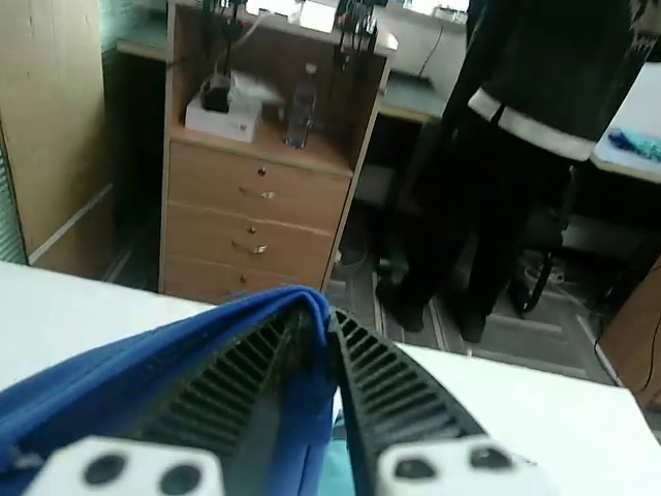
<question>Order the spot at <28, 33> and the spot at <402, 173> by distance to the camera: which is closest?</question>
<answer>Comparing the spot at <28, 33> and the spot at <402, 173>, the smaller distance from the camera belongs to the spot at <28, 33>.</answer>
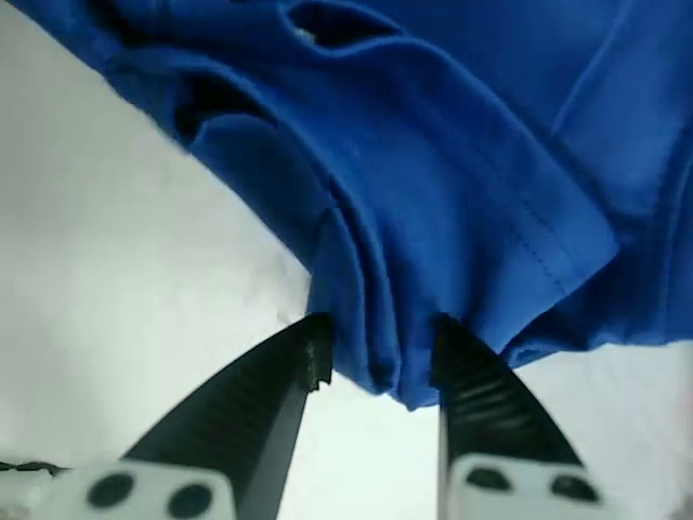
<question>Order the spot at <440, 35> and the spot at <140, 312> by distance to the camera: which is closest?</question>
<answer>Comparing the spot at <440, 35> and the spot at <140, 312>, the smaller distance from the camera belongs to the spot at <440, 35>.</answer>
